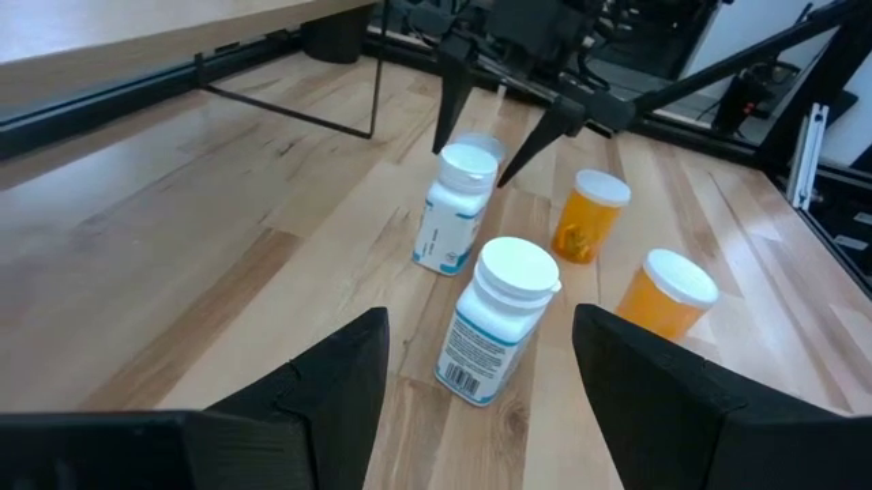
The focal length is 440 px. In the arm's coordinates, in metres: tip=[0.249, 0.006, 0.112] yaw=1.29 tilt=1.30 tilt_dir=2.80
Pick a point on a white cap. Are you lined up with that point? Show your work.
White cap: at (676, 274)
Where the gripper would land if lowered straight down: below the image
Error right in the image ≈ 0.144 m
Error up in the image ≈ 0.124 m
Image right, in the arm's axes = (cos(yaw), sin(yaw)) = (cos(1.29), sin(1.29)) = (0.277, 0.961)
Image up, in the arm's axes = (-sin(yaw), cos(yaw)) = (-0.961, 0.277)
Move = error right · image right + error up · image up = 0.144 · (0.277, 0.961) + 0.124 · (-0.961, 0.277) = (-0.079, 0.173) m
Goal = tip + move = (0.249, 0.006) + (-0.079, 0.173) = (0.170, 0.179) m
Distance to move = √((-0.079)² + 0.173²) = 0.190 m
Lined up (within 0.02 m)? 0.190 ≥ 0.02, so no
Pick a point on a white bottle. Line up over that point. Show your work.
White bottle: at (510, 291)
Where the gripper would land if lowered straight down: below the image
Error right in the image ≈ 0.032 m
Error up in the image ≈ 0.073 m
Image right, in the arm's axes = (cos(yaw), sin(yaw)) = (cos(1.29), sin(1.29)) = (0.277, 0.961)
Image up, in the arm's axes = (-sin(yaw), cos(yaw)) = (-0.961, 0.277)
Move = error right · image right + error up · image up = 0.032 · (0.277, 0.961) + 0.073 · (-0.961, 0.277) = (-0.061, 0.051) m
Goal = tip + move = (0.249, 0.006) + (-0.061, 0.051) = (0.188, 0.057) m
Distance to move = √((-0.061)² + 0.051²) = 0.080 m
Lined up already (within 0.02 m)? 0.080 ≥ 0.02, so no
